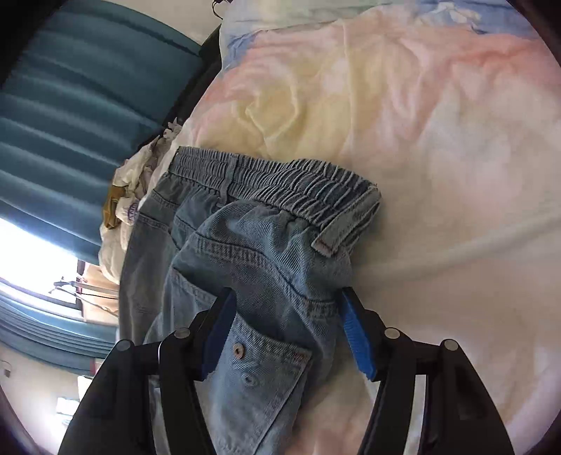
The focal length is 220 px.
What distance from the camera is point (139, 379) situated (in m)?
0.051

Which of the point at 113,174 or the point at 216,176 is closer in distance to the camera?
the point at 216,176

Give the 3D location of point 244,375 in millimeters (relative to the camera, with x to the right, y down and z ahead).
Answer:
(-29, 97, 125)

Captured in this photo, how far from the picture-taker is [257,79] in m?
0.281

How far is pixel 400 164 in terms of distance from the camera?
12.9 cm

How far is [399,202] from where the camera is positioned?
0.412 feet

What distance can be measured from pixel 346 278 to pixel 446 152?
106 mm

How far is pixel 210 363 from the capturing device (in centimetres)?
7.1

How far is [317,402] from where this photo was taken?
4.71 inches

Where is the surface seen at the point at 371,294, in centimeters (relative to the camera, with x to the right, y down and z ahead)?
(5.3, 3.6, 12.2)

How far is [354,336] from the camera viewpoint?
0.279ft

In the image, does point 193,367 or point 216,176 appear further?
point 216,176

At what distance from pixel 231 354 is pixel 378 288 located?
11.0 cm

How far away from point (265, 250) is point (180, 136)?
1.436 feet

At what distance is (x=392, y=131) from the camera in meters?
0.133

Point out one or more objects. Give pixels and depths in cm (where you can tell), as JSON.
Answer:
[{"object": "jeans", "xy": [267, 252], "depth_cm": 12.5}, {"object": "teal curtain", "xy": [70, 123]}, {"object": "small round button", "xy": [238, 349], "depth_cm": 13.1}]

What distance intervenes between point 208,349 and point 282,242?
6.7cm

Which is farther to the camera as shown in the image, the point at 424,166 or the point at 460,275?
the point at 424,166
